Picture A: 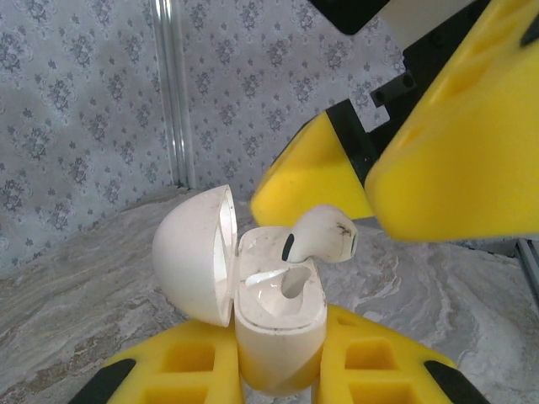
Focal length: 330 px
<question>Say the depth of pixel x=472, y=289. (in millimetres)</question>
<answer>466 mm.</answer>
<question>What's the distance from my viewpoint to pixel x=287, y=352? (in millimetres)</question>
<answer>62 mm.</answer>
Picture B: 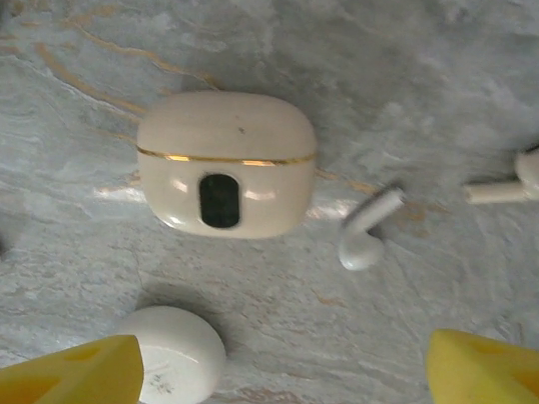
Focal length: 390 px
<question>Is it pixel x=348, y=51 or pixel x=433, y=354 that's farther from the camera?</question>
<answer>Pixel x=348, y=51.</answer>
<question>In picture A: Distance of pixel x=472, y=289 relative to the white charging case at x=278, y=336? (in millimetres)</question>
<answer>509 mm.</answer>
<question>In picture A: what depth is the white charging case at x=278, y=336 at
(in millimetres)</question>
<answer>61 mm.</answer>
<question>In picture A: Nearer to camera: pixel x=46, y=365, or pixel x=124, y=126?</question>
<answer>Pixel x=46, y=365.</answer>
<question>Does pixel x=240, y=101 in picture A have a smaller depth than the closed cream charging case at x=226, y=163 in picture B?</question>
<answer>No.</answer>
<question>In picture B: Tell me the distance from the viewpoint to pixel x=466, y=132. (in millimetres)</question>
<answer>120 mm.</answer>
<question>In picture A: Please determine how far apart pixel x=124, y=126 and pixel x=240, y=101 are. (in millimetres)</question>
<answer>245 mm.</answer>
